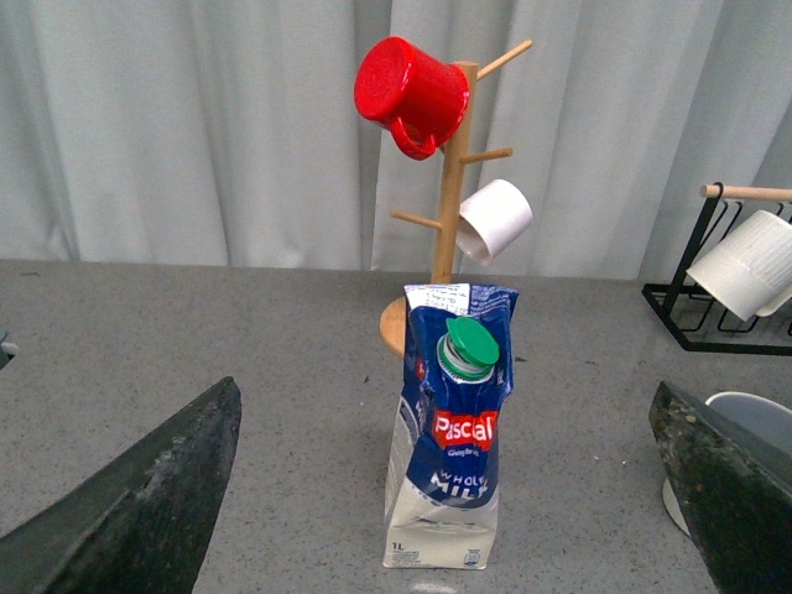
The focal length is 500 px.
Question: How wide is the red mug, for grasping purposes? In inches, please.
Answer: 3.7 in

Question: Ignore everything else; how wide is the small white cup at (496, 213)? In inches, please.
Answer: 3.5 in

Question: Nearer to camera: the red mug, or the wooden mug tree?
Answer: The red mug

